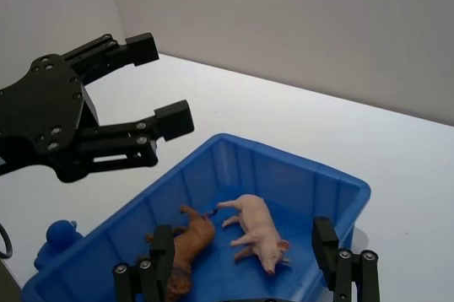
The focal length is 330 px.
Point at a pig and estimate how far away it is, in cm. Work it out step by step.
Position in the image: (263, 241)
Edges: (231, 244), (274, 227)
Size in pixels = sqrt((274 - 231)^2 + (244 - 227)^2) = 46 px
Actual size: about 4.4 cm
Distance = focal length * actual size / size in pixels = 330 * 4.4 / 46 = 31.6 cm
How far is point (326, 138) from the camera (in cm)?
46.5
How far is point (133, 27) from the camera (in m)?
0.823
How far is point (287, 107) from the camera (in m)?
0.541
